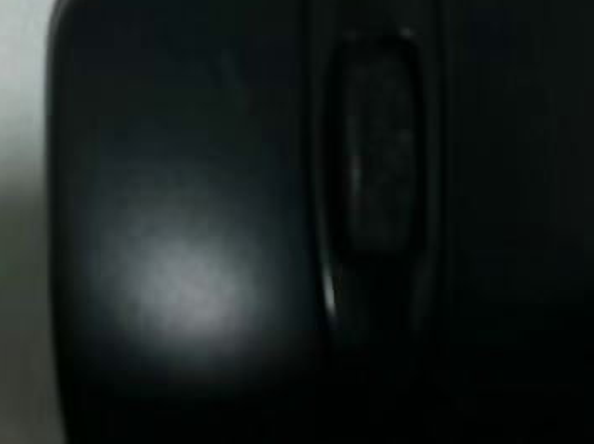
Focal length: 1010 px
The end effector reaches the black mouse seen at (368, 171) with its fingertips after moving 0.5 cm to the right, 3.4 cm up and 2.1 cm back.
